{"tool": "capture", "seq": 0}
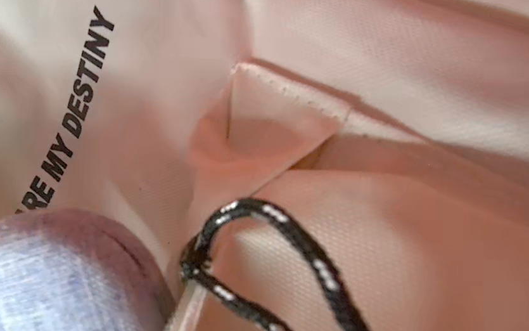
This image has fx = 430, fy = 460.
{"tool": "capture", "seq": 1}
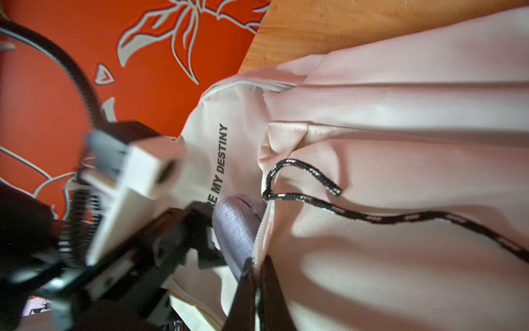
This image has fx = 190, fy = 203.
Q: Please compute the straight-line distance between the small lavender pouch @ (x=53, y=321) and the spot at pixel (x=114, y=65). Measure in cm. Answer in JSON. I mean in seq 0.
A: {"value_cm": 15.9}
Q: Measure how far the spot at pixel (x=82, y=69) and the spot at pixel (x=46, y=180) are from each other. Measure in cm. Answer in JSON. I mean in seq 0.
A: {"value_cm": 6.1}
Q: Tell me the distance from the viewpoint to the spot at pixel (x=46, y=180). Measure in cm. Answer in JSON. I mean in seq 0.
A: {"value_cm": 21.0}
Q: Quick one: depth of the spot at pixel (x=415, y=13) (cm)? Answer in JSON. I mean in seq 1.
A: {"value_cm": 20.2}
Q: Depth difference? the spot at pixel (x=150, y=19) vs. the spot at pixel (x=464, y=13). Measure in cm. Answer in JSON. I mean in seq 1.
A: {"value_cm": 23.8}
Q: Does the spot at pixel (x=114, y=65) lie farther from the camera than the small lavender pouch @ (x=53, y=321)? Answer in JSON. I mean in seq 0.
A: {"value": true}
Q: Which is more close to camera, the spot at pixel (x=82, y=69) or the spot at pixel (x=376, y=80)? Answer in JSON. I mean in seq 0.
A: {"value": "spot at pixel (x=376, y=80)"}
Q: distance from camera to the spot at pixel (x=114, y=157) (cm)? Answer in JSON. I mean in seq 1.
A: {"value_cm": 10.1}
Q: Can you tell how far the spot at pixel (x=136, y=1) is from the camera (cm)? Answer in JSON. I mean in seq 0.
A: {"value_cm": 22.1}
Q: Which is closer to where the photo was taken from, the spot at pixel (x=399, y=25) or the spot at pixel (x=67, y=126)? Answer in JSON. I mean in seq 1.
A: {"value": "spot at pixel (x=399, y=25)"}
